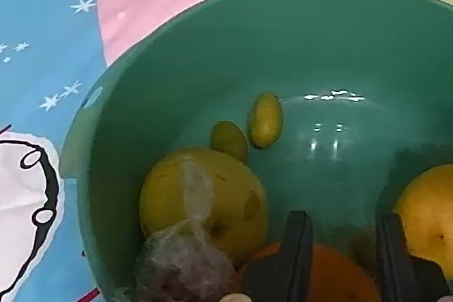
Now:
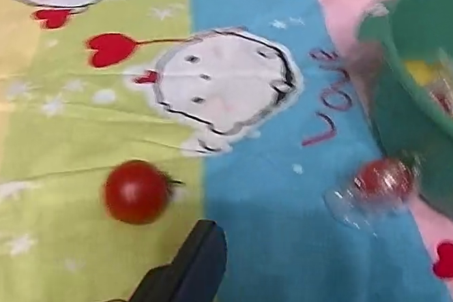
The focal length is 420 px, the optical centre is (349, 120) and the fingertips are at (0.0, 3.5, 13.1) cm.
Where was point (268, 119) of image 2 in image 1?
[26, 278]
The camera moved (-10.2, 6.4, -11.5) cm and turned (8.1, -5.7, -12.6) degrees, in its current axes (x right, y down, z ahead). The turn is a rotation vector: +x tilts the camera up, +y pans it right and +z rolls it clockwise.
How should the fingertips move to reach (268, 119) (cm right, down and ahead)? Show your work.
Match in image 1: (26, 278)
Lens distortion: too large to triangulate
Depth ≈ 26.6 cm
Right of the camera = (x - centre x) * depth / focal length = (268 - 349) * 26.6 / 420 = -5.1 cm
Down from the camera = (y - centre y) * depth / focal length = (119 - 120) * 26.6 / 420 = -0.1 cm
From the fingertips = (right, down, depth) - fingertips = (-5.1, -0.1, 26.6) - (0.0, 3.5, 13.1) = (-5.1, -3.6, 13.5) cm
Would closing now pinch that exact spot? no
